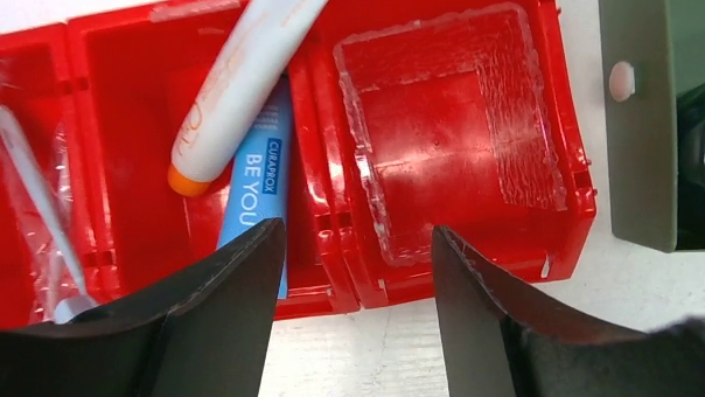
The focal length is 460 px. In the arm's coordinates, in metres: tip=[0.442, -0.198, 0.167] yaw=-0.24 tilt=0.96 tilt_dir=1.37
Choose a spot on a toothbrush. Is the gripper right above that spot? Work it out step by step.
Toothbrush: pixel (44, 197)
Going straight down, the gripper lands at: (370, 226)
Gap right in the picture ~ -0.201 m
Gap up in the picture ~ 0.013 m
Picture right, in the arm's axes = (cos(yaw), sin(yaw)) = (cos(-0.24), sin(-0.24)) = (0.971, -0.238)
Picture up, in the arm's axes = (-sin(yaw), cos(yaw)) = (0.238, 0.971)
Move = gap right * picture right + gap up * picture up = -0.201 * (0.971, -0.238) + 0.013 * (0.238, 0.971) = (-0.192, 0.060) m
Goal = tip + move = (0.442, -0.198) + (-0.192, 0.060) = (0.250, -0.138) m
Length of the move = sqrt((-0.192)**2 + 0.060**2) = 0.201 m
Lined up (within 0.02 m)? 0.201 >= 0.02, so no
